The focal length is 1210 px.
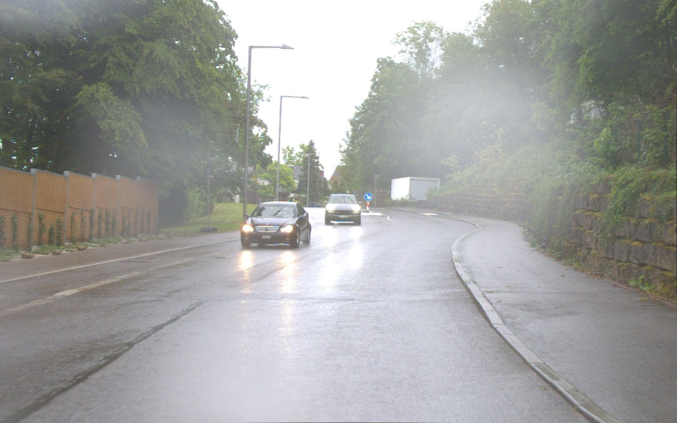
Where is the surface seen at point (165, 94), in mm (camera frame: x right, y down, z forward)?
(-5297, -3475, 37441)

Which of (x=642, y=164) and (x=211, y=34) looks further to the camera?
(x=211, y=34)

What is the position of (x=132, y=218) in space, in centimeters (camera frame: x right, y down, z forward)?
(-613, 35, 3643)

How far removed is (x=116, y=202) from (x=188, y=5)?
281 inches

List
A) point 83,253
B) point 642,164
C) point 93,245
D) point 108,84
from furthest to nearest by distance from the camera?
1. point 108,84
2. point 93,245
3. point 83,253
4. point 642,164

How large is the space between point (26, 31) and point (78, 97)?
2945 mm

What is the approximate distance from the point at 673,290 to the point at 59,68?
25.9m

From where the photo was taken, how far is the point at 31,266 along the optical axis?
2347cm

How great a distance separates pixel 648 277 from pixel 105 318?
8.68 metres

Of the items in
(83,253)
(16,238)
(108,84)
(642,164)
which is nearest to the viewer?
(642,164)

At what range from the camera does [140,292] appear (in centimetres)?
1855

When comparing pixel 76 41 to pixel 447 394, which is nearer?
pixel 447 394

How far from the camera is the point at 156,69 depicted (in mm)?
37090

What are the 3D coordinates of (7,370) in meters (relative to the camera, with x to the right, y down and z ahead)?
(-2.82, 1.39, 10.36)

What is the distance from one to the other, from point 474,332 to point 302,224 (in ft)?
75.3

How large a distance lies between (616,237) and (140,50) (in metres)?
20.4

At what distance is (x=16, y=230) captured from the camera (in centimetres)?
2678

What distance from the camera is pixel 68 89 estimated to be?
4068cm

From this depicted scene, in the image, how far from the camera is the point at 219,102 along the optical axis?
4031 centimetres

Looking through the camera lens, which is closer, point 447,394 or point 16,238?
point 447,394

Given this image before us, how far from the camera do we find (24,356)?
1124 centimetres

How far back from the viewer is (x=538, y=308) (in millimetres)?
15540

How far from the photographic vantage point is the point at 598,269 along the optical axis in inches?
923
